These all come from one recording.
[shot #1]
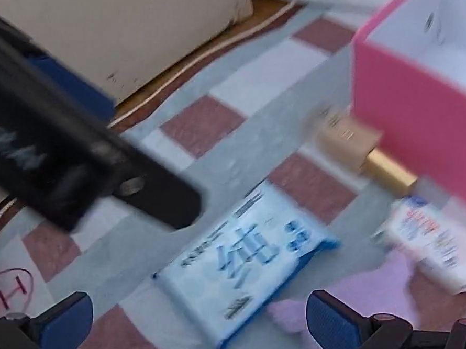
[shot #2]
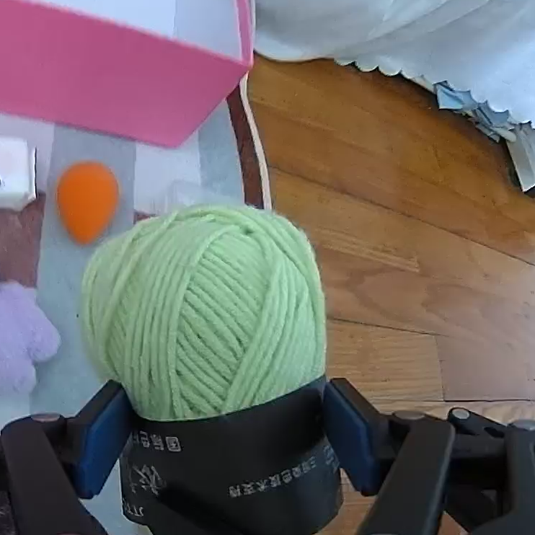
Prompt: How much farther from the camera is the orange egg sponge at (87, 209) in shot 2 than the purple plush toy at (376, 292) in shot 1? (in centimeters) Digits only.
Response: 9.6

